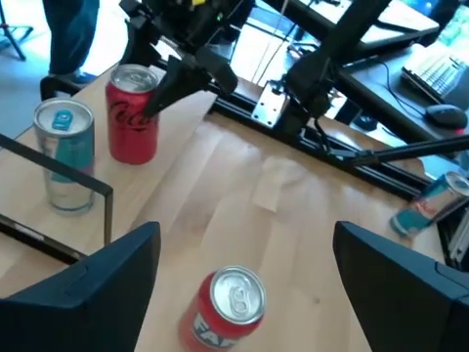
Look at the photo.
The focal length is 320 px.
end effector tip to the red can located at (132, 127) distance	31.0 cm
